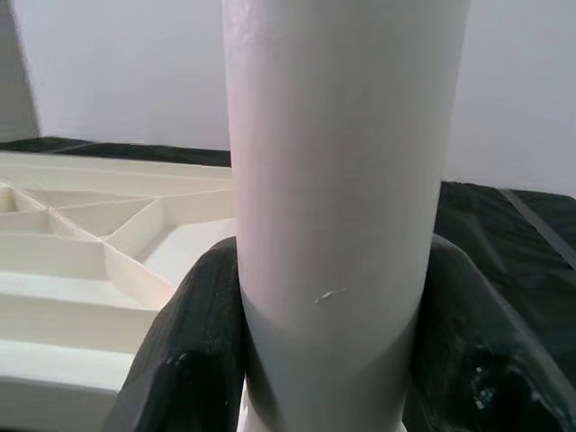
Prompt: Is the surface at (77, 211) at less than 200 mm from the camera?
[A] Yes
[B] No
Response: [B]

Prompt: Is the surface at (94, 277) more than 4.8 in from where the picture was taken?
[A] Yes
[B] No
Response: [A]

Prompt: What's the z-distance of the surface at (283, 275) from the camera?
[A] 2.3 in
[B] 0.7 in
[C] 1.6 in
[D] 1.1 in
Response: [A]

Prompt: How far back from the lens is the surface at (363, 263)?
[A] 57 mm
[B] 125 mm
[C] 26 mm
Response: [A]

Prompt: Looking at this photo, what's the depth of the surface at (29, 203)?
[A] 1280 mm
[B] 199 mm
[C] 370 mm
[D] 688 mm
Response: [C]

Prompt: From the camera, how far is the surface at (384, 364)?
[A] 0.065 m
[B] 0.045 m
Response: [A]

